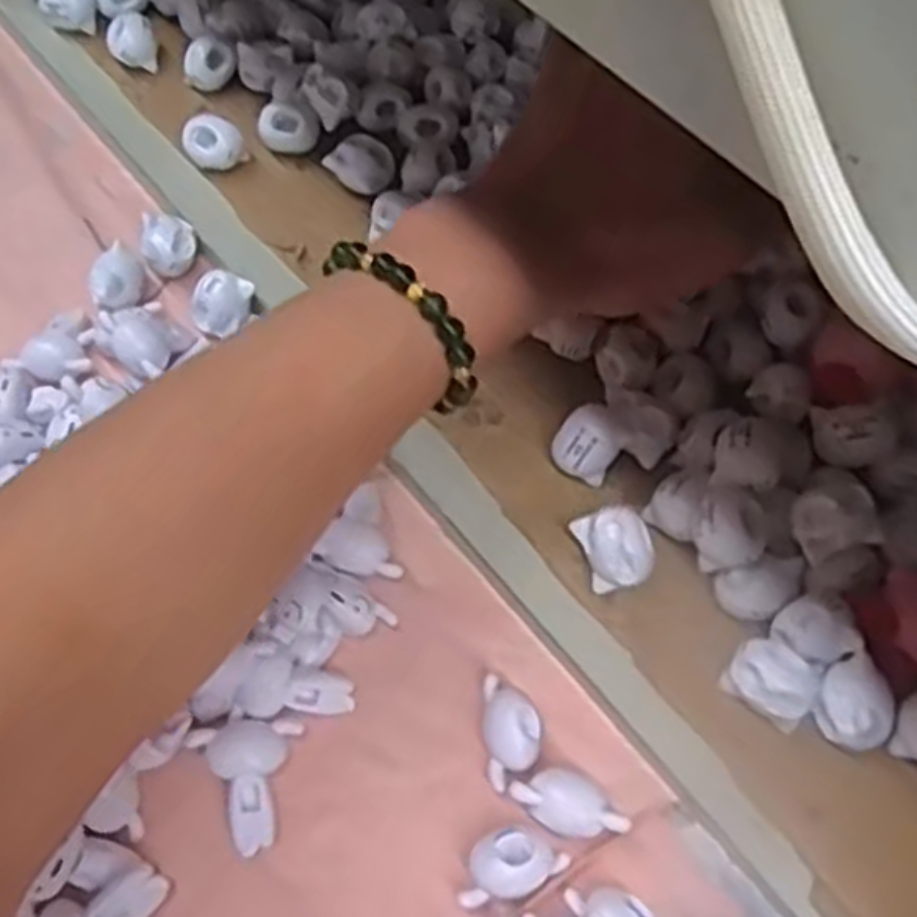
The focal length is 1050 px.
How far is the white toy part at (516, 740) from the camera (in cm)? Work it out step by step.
Edges: (485, 674), (507, 788)
Actual size: about 3.5 cm
Size in the image = sqrt((507 - 485)^2 + (788 - 674)^2) = 116 px
Depth = focal length * actual size / size in the image = 1050 * 3.5 / 116 = 31.7 cm
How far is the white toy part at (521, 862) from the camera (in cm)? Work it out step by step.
Edges: (459, 903), (549, 841)
Actual size: about 3.1 cm
Size in the image = sqrt((549 - 459)^2 + (903 - 841)^2) = 109 px
Depth = focal length * actual size / size in the image = 1050 * 3.1 / 109 = 29.9 cm
